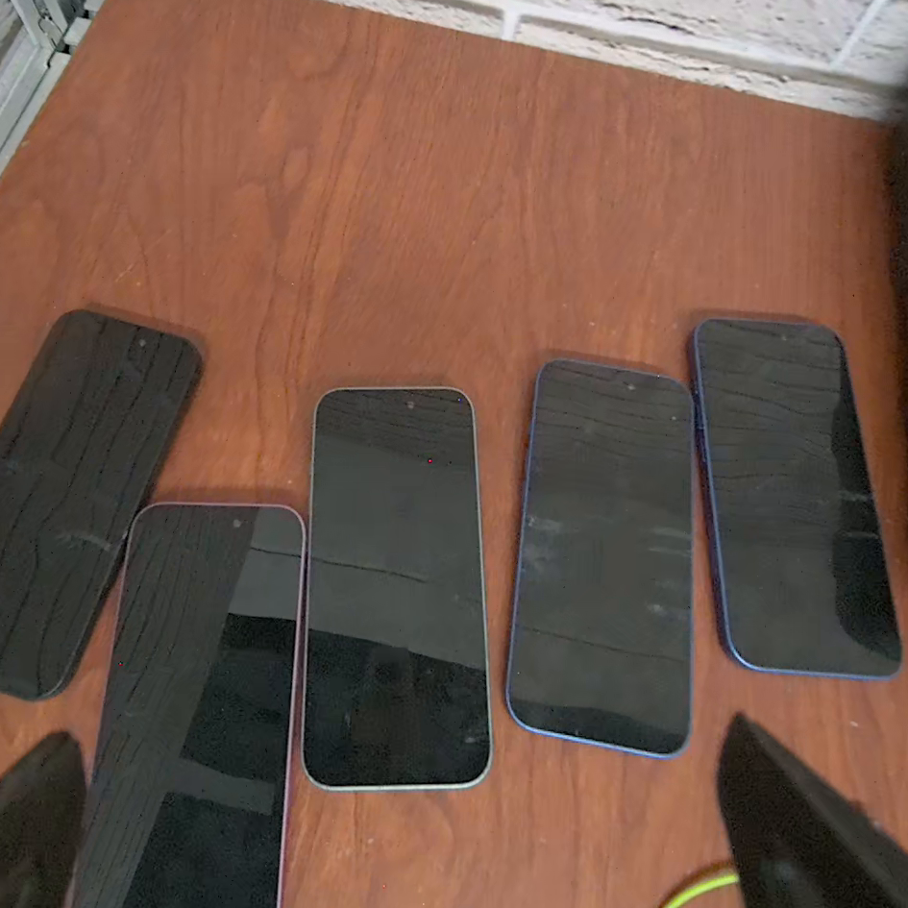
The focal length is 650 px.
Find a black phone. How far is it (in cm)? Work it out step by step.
Pixel: (597, 684)
Edge pixels: (519, 550), (691, 564)
Apparent size = √((691 - 519)² + (564 - 550)²) = 173 px
Real size ≈ 7.3 cm
Depth = focal length × real size / apparent size = 650 × 7.3 / 173 = 27.4 cm
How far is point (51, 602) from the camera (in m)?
0.263
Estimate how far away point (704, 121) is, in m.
0.392
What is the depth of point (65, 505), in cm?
27.6
